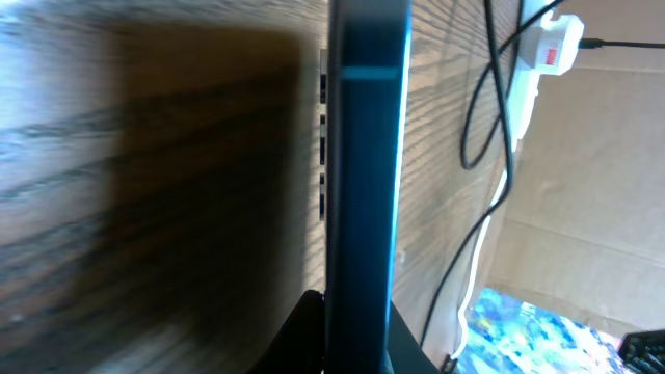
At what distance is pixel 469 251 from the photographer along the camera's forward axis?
1.614 feet

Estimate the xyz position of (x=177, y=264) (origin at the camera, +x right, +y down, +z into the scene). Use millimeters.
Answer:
(-39, 19, 83)

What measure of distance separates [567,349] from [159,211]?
1.134 metres

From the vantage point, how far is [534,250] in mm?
872

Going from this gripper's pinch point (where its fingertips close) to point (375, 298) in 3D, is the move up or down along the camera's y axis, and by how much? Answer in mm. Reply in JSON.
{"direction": "up", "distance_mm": 16}

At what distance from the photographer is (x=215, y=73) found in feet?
0.261

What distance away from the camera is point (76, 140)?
6.0 cm

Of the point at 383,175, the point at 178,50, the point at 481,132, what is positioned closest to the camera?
the point at 383,175

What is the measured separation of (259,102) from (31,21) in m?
0.049

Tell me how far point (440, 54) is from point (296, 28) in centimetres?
12.8

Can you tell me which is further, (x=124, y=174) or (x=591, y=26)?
(x=591, y=26)

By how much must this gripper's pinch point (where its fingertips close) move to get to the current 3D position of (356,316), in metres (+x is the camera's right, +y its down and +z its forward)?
(0.005, -0.013, -0.041)

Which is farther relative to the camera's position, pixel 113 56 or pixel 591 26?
pixel 591 26

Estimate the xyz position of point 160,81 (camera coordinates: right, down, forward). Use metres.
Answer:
(-0.036, -0.022, 0.069)

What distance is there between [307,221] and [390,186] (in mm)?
79

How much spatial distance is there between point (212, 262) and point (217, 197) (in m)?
0.018

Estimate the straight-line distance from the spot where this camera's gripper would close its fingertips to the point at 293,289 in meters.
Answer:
0.038

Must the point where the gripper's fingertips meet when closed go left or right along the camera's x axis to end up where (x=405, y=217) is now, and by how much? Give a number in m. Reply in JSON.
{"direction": "right", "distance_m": 0.048}

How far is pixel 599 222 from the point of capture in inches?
30.80

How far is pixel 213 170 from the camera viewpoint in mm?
86

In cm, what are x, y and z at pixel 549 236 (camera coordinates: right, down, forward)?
(54.6, 12.3, 84.6)

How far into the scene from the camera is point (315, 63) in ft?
0.355

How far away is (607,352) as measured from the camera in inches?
33.14

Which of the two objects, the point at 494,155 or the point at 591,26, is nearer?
the point at 494,155

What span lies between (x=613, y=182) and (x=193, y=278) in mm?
943

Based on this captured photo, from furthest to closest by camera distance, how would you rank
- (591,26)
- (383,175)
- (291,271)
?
(591,26) > (291,271) > (383,175)

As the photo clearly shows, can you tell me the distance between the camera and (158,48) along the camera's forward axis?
0.067 metres
